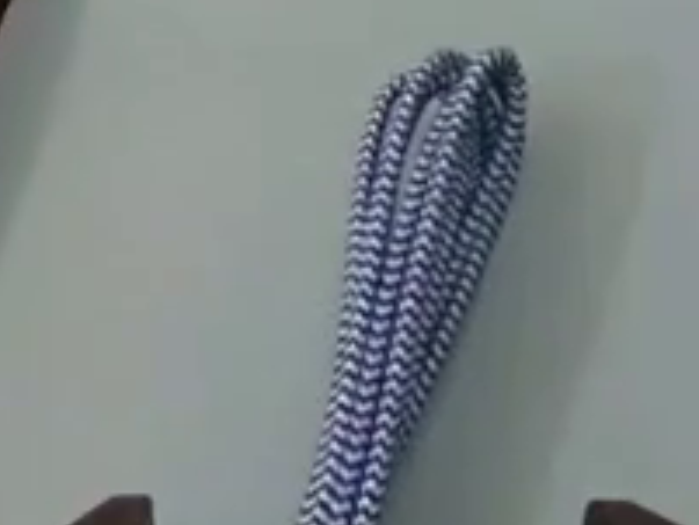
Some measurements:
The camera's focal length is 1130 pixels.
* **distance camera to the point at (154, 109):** 22 cm
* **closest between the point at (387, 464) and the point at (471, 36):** The point at (387, 464)
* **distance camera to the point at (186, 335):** 20 cm
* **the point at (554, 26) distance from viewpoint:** 21 cm
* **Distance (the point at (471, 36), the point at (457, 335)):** 6 cm
